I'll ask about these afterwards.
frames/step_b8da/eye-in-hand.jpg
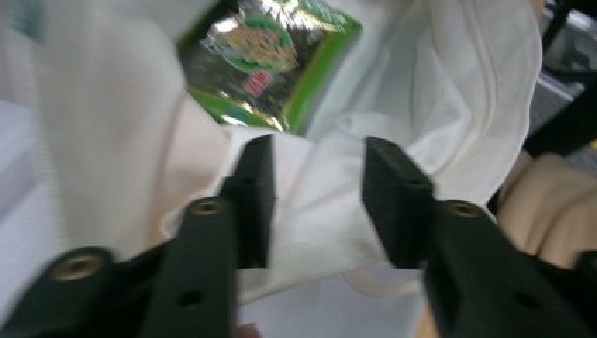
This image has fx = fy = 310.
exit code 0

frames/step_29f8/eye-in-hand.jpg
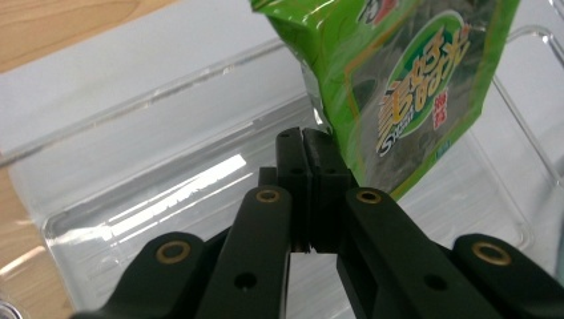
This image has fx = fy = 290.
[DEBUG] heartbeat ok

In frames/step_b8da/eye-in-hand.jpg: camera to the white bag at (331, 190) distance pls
roughly 5.6 inches
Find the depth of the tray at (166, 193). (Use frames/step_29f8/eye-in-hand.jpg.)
roughly 6.5 inches
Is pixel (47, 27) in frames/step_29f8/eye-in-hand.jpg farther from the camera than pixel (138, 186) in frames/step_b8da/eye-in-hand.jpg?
yep
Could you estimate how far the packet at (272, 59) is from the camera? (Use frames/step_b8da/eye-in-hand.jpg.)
roughly 8.2 inches
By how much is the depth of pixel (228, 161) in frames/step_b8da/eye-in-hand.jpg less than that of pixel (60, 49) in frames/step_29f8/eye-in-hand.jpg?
1.0 inches
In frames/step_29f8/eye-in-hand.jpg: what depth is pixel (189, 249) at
roughly 2.4 inches
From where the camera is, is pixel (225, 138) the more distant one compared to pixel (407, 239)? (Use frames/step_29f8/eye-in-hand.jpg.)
yep
